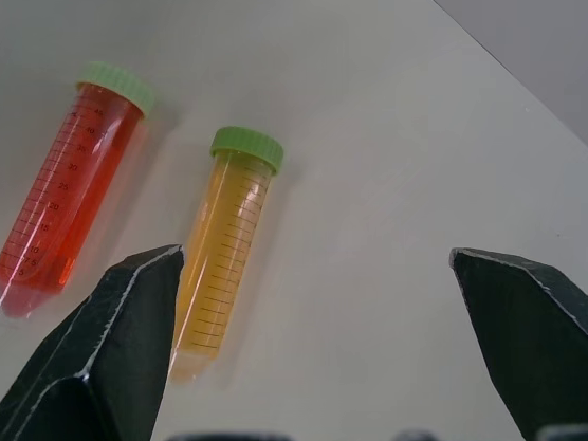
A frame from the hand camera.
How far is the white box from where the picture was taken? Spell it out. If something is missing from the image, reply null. null
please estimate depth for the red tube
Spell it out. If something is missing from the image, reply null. one hundred seventy-seven millimetres
